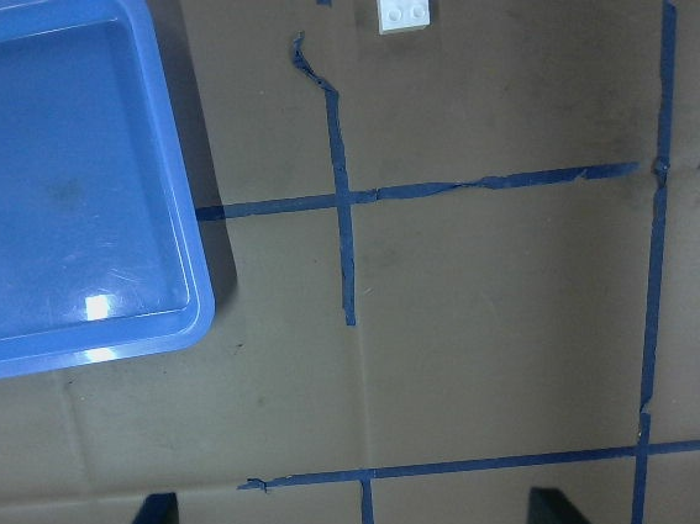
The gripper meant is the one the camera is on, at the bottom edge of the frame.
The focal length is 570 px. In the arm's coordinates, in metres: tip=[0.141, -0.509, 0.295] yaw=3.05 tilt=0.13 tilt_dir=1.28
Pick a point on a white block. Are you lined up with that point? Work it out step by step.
White block: at (401, 19)
Spot straight below the gripper: (333, 287)
Offset right in the image ≈ 0.047 m
Offset up in the image ≈ 0.189 m
Image right, in the arm's axes = (cos(yaw), sin(yaw)) = (cos(3.05), sin(3.05)) = (-0.996, 0.091)
Image up, in the arm's axes = (-sin(yaw), cos(yaw)) = (-0.091, -0.996)
Move = offset right × image right + offset up × image up = 0.047 × (-0.996, 0.091) + 0.189 × (-0.091, -0.996) = (-0.064, -0.184) m
Goal = tip + move = (0.141, -0.509) + (-0.064, -0.184) = (0.077, -0.693) m
Length of the move = √((-0.064)² + (-0.184)²) = 0.195 m
Lined up (within 0.02 m)? 0.195 ≥ 0.02, so no
